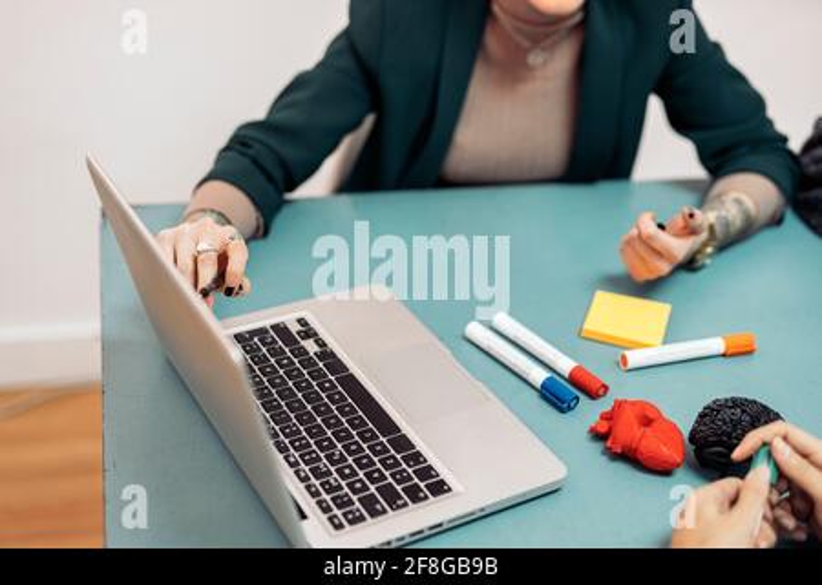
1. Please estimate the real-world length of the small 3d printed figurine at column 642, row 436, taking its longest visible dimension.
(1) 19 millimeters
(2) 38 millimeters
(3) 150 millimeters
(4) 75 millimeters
(4)
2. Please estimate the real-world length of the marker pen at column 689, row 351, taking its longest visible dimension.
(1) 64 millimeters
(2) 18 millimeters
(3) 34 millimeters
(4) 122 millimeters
(4)
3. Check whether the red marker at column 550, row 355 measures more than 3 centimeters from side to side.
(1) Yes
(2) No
(2)
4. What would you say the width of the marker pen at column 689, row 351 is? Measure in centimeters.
1.5 centimeters
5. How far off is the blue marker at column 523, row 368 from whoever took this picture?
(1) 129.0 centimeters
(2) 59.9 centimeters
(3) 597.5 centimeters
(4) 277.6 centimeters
(1)
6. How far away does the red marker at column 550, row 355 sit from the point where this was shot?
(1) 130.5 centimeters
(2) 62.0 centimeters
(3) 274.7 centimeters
(1)
